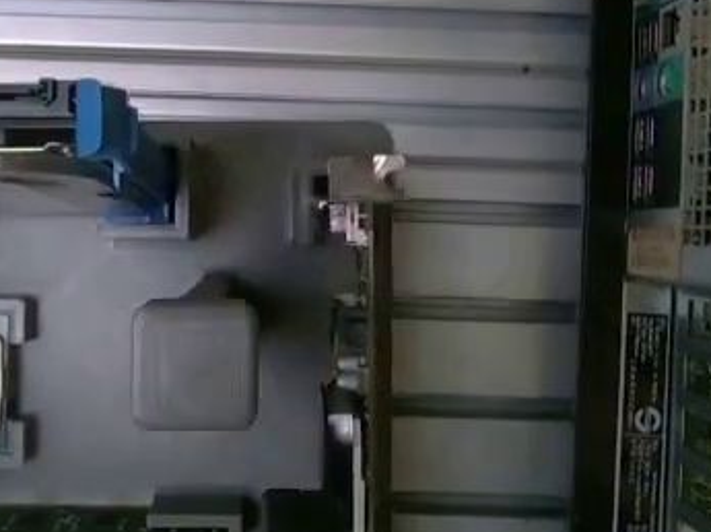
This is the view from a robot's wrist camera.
Where in the image can you see a grey holder tray? -> 81,473
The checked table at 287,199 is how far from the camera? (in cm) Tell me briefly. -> I don't see any checked table in this image.
